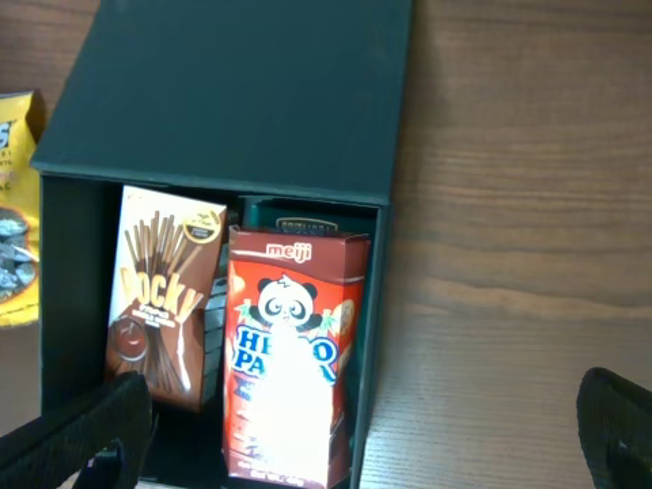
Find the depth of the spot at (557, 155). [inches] roughly 11.0in
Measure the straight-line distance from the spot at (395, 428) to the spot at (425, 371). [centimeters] roughly 5.0cm
